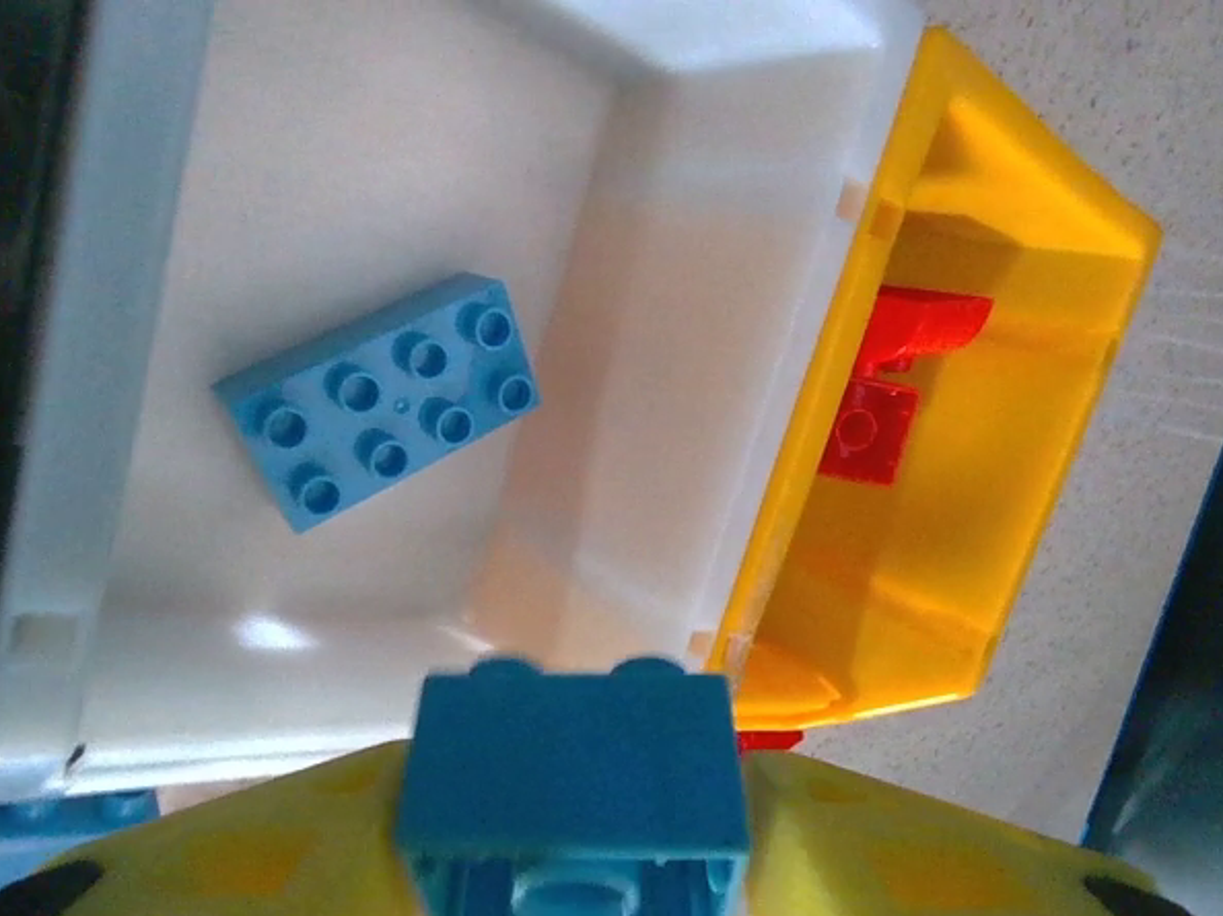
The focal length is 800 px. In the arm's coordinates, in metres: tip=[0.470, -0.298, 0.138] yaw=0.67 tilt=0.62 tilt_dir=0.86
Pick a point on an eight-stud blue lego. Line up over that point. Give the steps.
Eight-stud blue lego: at (379, 402)
Going straight down, the gripper lands at: (587, 787)
Error right in the image ≈ 0.013 m (measured parallel to the ground, though from here the point appears left of the landing spot)
Error up in the image ≈ 0.024 m
Image right, in the arm's axes = (cos(yaw), sin(yaw)) = (cos(0.67), sin(0.67)) = (0.784, 0.621)
Image up, in the arm's axes = (-sin(yaw), cos(yaw)) = (-0.621, 0.784)
Move = error right * image right + error up * image up = 0.013 * (0.784, 0.621) + 0.024 * (-0.621, 0.784) = (-0.005, 0.027) m
Goal = tip + move = (0.470, -0.298) + (-0.005, 0.027) = (0.465, -0.271) m
Distance to move = sqrt((-0.005)^2 + 0.027^2) = 0.027 m
Lined up to begin with (within 0.02 m)? 0.027 >= 0.02, so no
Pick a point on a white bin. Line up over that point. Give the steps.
White bin: at (103, 412)
Going straight down, the gripper lands at: (587, 787)
Error right in the image ≈ -0.038 m
Error up in the image ≈ 0.042 m
Image right, in the arm's axes = (cos(yaw), sin(yaw)) = (cos(0.67), sin(0.67)) = (0.784, 0.621)
Image up, in the arm's axes = (-sin(yaw), cos(yaw)) = (-0.621, 0.784)
Move = error right * image right + error up * image up = -0.038 * (0.784, 0.621) + 0.042 * (-0.621, 0.784) = (-0.056, 0.009) m
Goal = tip + move = (0.470, -0.298) + (-0.056, 0.009) = (0.414, -0.289) m
Distance to move = sqrt((-0.056)^2 + 0.009^2) = 0.057 m
Lined up to begin with (within 0.02 m)? 0.057 >= 0.02, so no
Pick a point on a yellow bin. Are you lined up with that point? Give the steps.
Yellow bin: at (1030, 515)
Going straight down, the gripper lands at: (587, 787)
Error right in the image ≈ 0.181 m
Error up in the image ≈ -0.022 m (measured parallel to the ground, though from here the point appears above the landing spot)
Image right, in the arm's axes = (cos(yaw), sin(yaw)) = (cos(0.67), sin(0.67)) = (0.784, 0.621)
Image up, in the arm's axes = (-sin(yaw), cos(yaw)) = (-0.621, 0.784)
Move = error right * image right + error up * image up = 0.181 * (0.784, 0.621) + (-0.022) * (-0.621, 0.784) = (0.156, 0.095) m
Goal = tip + move = (0.470, -0.298) + (0.156, 0.095) = (0.626, -0.203) m
Distance to move = sqrt(0.156^2 + 0.095^2) = 0.183 m
Lined up (within 0.02 m)? 0.183 >= 0.02, so no
